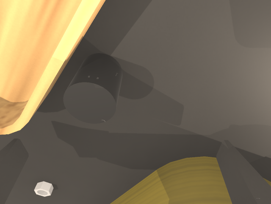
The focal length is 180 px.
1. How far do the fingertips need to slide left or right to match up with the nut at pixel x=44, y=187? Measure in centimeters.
7.1cm to the left.
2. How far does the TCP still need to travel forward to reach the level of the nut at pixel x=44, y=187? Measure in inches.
0.5in.
